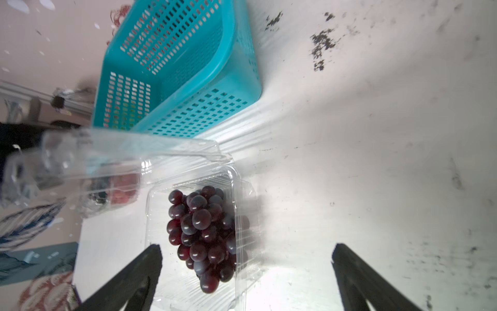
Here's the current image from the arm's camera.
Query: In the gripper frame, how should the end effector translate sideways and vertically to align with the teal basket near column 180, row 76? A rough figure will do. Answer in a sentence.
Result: It's 15 centimetres to the left and 6 centimetres up in the gripper's frame.
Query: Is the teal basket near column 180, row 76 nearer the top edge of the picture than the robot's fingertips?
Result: Yes.
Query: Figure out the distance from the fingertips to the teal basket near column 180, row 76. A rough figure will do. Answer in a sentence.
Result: Measured from the fingertips, the teal basket is 38 centimetres away.
